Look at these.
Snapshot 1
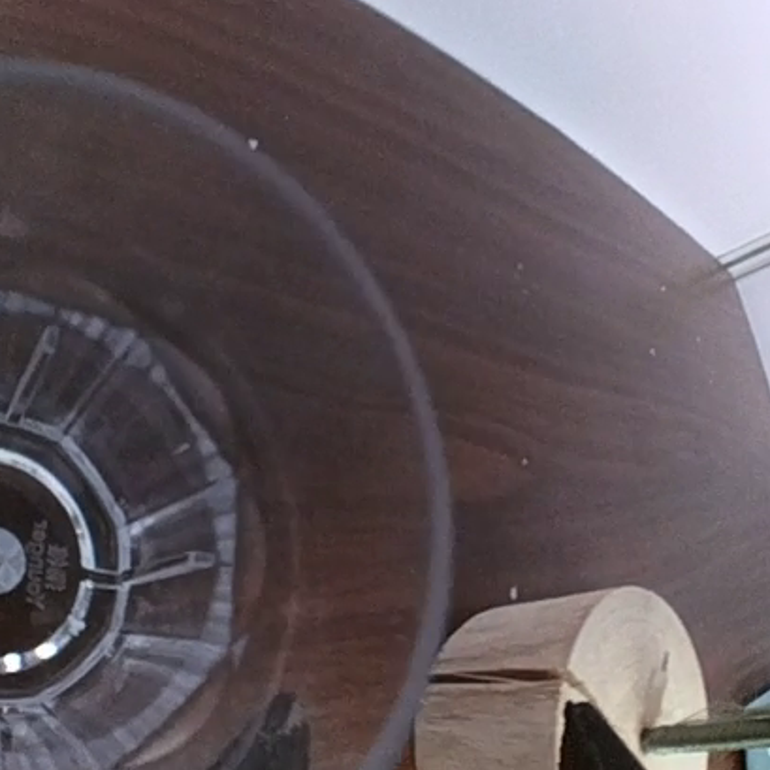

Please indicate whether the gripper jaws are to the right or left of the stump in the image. left
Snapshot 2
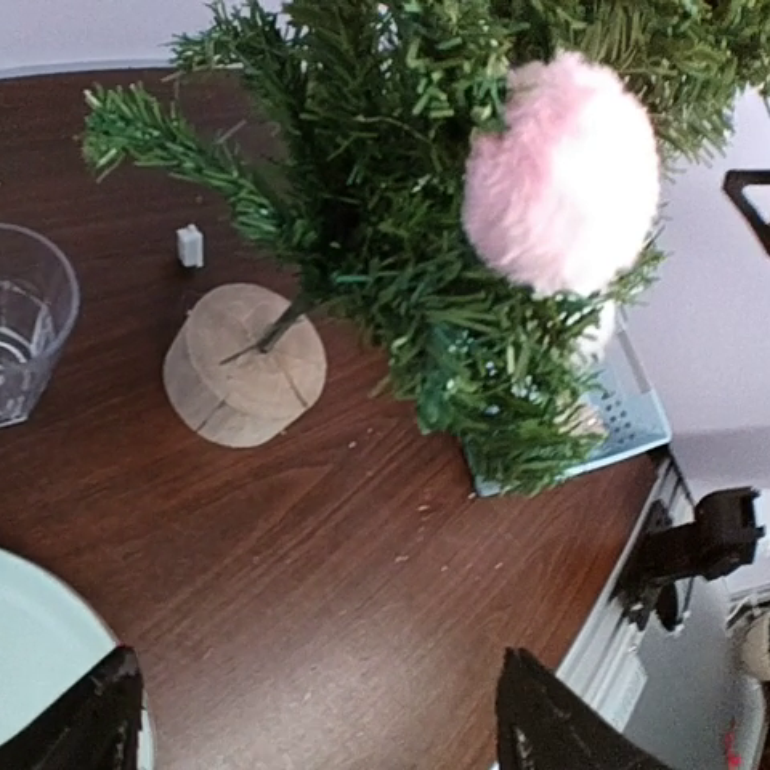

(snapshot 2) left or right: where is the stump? left
